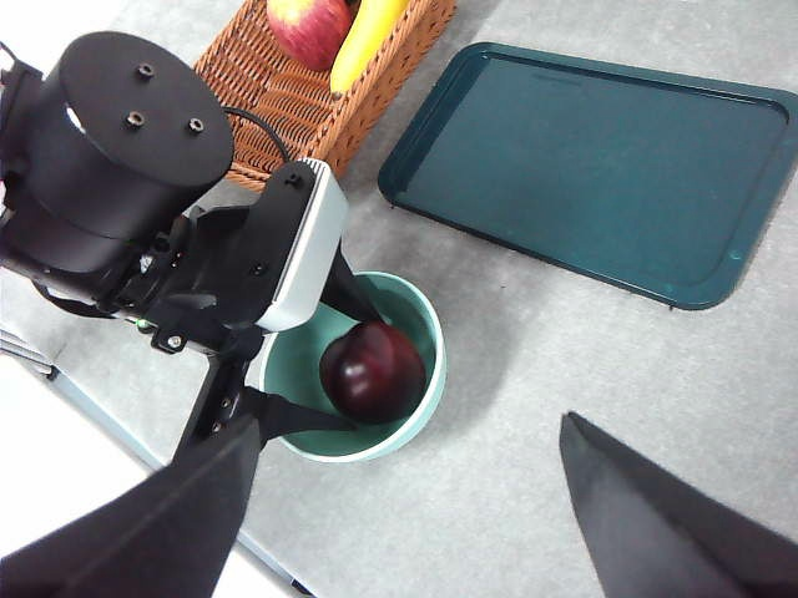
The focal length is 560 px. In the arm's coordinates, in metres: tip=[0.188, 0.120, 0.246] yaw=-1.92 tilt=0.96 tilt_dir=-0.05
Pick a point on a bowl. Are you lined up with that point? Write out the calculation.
Bowl: at (294, 364)
Where the gripper would land if it went straight down: (567, 548)
Gap right in the picture ≈ -0.138 m
Gap up in the picture ≈ 0.099 m
Picture right, in the arm's axes = (cos(yaw), sin(yaw)) = (cos(-1.92), sin(-1.92)) = (-0.342, -0.940)
Picture up, in the arm's axes = (-sin(yaw), cos(yaw)) = (0.940, -0.342)
Move = gap right · picture right + gap up · picture up = -0.138 · (-0.342, -0.940) + 0.099 · (0.940, -0.342) = (0.140, 0.096) m
Target = tip + move = (0.188, 0.120) + (0.140, 0.096) = (0.328, 0.216) m
Length of the move = √(0.140² + 0.096²) = 0.170 m
Lined up (within 0.02 m)? 0.170 ≥ 0.02, so no
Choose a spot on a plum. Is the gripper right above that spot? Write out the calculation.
Plum: at (373, 371)
Where the gripper would land if it went straight down: (567, 548)
Gap right in the picture ≈ -0.079 m
Gap up in the picture ≈ 0.081 m
Picture right, in the arm's axes = (cos(yaw), sin(yaw)) = (cos(-1.92), sin(-1.92)) = (-0.342, -0.940)
Picture up, in the arm's axes = (-sin(yaw), cos(yaw)) = (0.940, -0.342)
Move = gap right · picture right + gap up · picture up = -0.079 · (-0.342, -0.940) + 0.081 · (0.940, -0.342) = (0.103, 0.047) m
Target = tip + move = (0.188, 0.120) + (0.103, 0.047) = (0.291, 0.167) m
Length of the move = √(0.103² + 0.047²) = 0.113 m
Lined up (within 0.02 m)? 0.113 ≥ 0.02, so no
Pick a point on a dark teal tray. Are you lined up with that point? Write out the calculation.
Dark teal tray: at (585, 163)
Where the gripper would land if it went straight down: (567, 548)
Gap right in the picture ≈ 0.047 m
Gap up in the picture ≈ 0.245 m
Picture right, in the arm's axes = (cos(yaw), sin(yaw)) = (cos(-1.92), sin(-1.92)) = (-0.342, -0.940)
Picture up, in the arm's axes = (-sin(yaw), cos(yaw)) = (0.940, -0.342)
Move = gap right · picture right + gap up · picture up = 0.047 · (-0.342, -0.940) + 0.245 · (0.940, -0.342) = (0.214, -0.128) m
Target = tip + move = (0.188, 0.120) + (0.214, -0.128) = (0.402, -0.008) m
Length of the move = √(0.214² + (-0.128)²) = 0.249 m
Lined up (within 0.02 m)? 0.249 ≥ 0.02, so no
